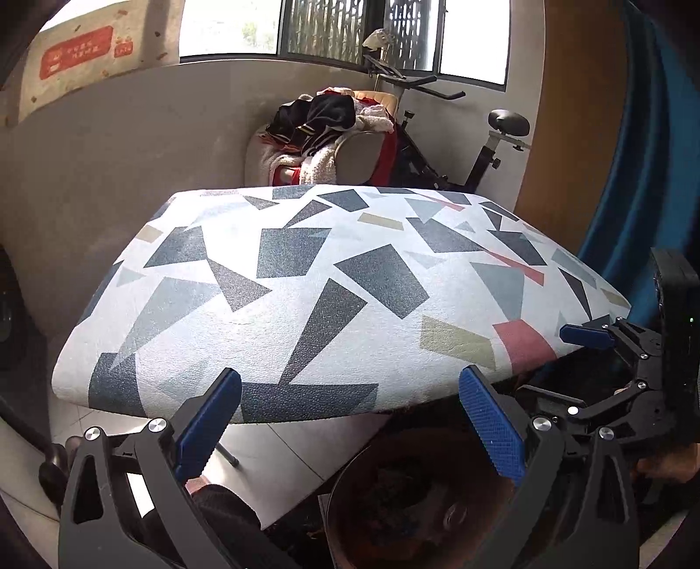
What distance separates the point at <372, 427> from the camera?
66.6 centimetres

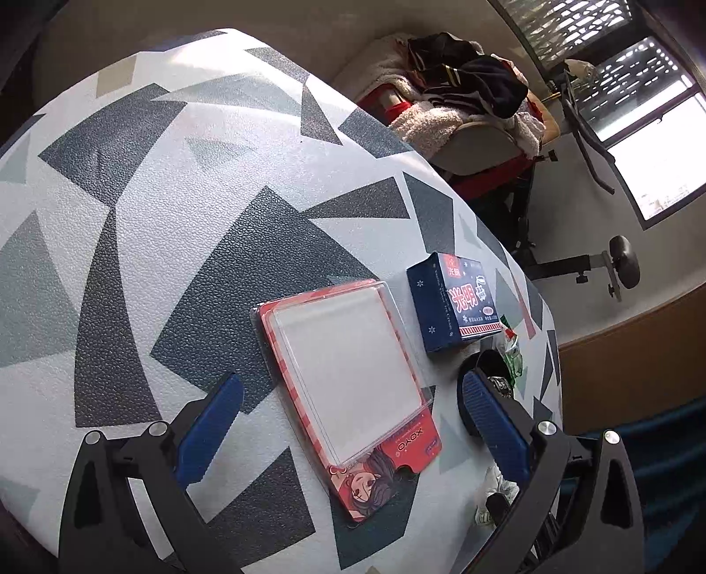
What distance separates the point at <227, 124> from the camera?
19.0 centimetres

